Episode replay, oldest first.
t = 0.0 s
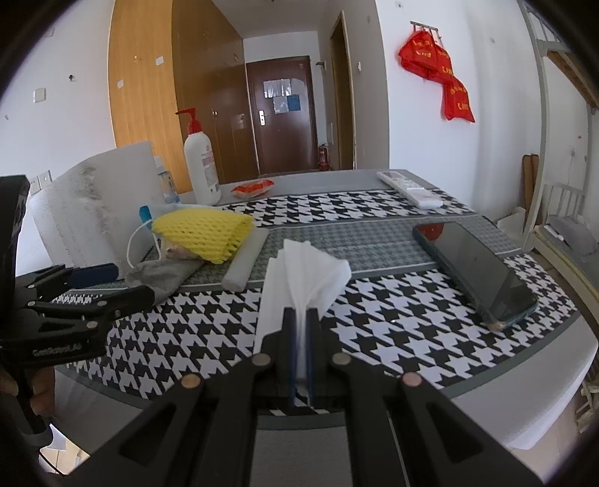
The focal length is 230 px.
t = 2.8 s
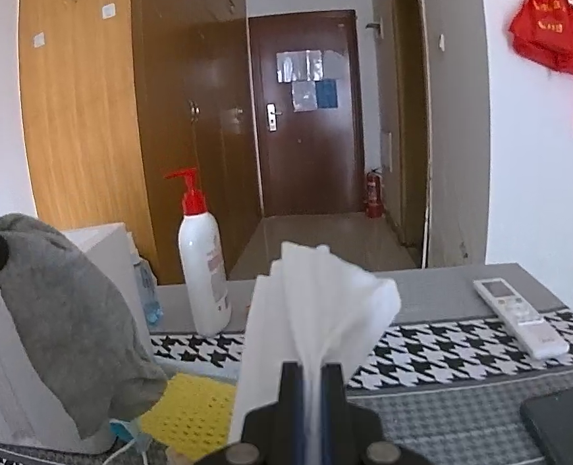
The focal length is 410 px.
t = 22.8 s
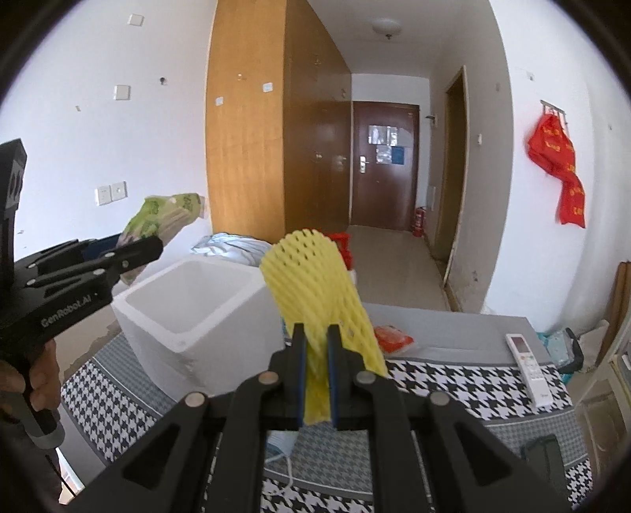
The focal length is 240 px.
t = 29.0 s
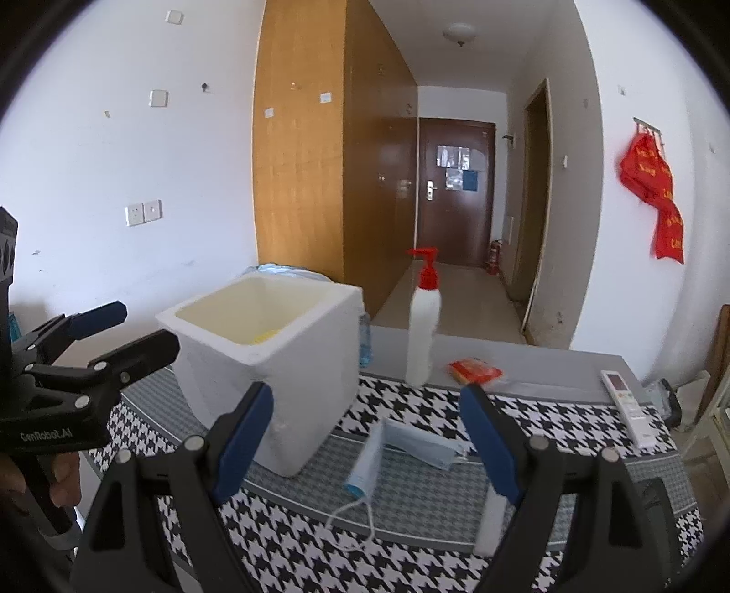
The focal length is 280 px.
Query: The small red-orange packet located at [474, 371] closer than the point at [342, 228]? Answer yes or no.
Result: yes
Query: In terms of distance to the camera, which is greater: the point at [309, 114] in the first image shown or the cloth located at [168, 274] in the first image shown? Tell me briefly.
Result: The farther one is the point at [309, 114] in the first image shown.
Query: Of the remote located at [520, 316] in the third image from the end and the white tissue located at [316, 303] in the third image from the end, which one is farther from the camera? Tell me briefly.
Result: The remote is farther.
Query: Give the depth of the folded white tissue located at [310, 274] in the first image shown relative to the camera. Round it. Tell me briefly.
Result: About 15 cm from the camera.
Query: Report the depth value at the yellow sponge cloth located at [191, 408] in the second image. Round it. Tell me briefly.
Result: I'd estimate 28 cm.
